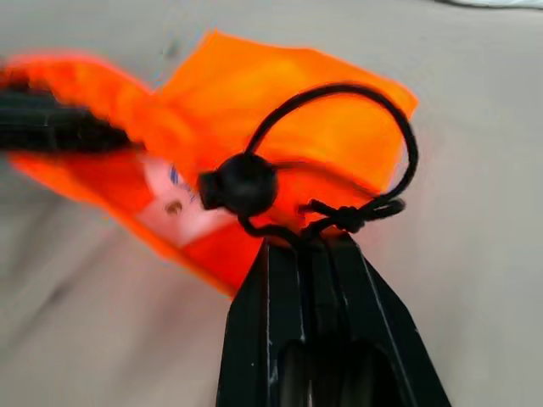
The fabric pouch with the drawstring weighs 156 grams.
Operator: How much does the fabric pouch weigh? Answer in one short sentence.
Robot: The fabric pouch weighs 156 grams.
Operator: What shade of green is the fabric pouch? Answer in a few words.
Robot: It's orange, not green.
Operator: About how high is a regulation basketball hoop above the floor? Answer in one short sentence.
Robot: A regulation basketball hoop is about 3.05 metres (10 feet) above the floor.
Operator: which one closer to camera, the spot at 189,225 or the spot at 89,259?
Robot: The spot at 189,225.
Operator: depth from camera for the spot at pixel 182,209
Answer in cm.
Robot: 14.1 cm.
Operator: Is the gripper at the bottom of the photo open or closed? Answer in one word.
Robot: Closed
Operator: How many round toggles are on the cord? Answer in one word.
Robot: One
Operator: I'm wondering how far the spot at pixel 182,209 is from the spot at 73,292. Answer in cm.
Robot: 6.7 cm.
